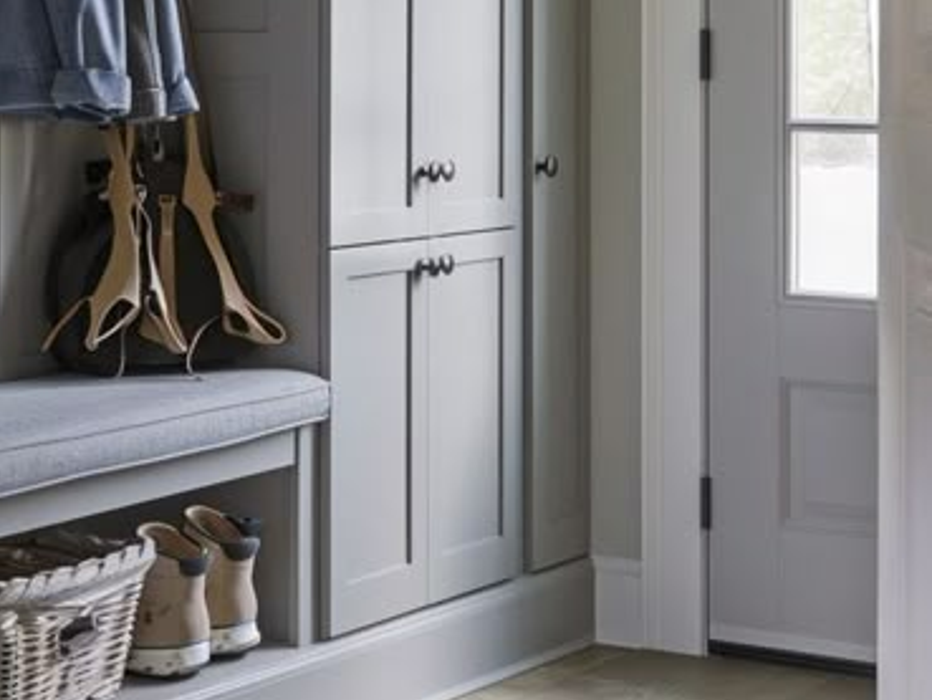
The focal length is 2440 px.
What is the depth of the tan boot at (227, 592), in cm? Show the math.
Edges: (205, 505), (236, 659)
Real size ≈ 26.3 cm
Size in the image = √((236 - 205)² + (659 - 505)²) = 157 px
Depth = focal length · real size / size in the image = 2440 · 26.3 / 157 = 408.7 cm
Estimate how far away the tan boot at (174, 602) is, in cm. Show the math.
Edges: (175, 525), (159, 681)
Real size ≈ 25.3 cm
Size in the image = √((175 - 159)² + (681 - 525)²) = 157 px
Depth = focal length · real size / size in the image = 2440 · 25.3 / 157 = 393.2 cm
